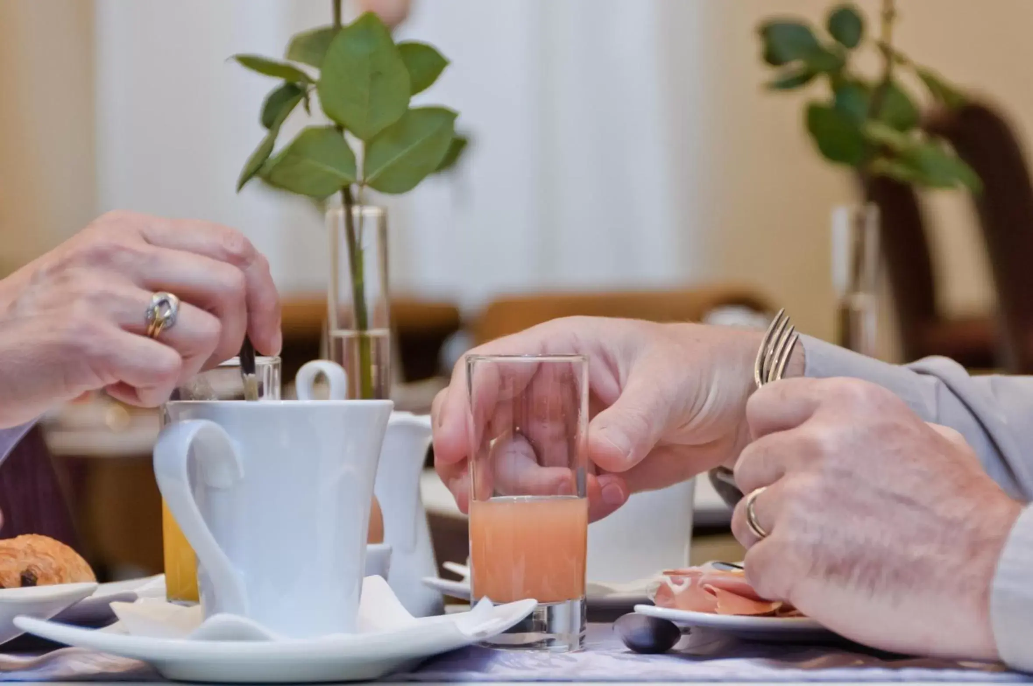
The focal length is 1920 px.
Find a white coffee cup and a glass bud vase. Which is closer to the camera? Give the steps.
White coffee cup: pixel (276, 504), depth ~ 73.5 cm
Glass bud vase: pixel (359, 298), depth ~ 99.8 cm
Comparison: 73.5 < 99.8
Answer: white coffee cup
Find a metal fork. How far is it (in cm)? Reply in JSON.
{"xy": [762, 376], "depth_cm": 83.8}
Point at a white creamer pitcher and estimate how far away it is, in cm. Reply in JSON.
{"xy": [397, 496], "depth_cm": 88.8}
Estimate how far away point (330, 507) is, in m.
0.74
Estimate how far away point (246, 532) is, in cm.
73.5
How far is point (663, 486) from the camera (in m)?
1.00
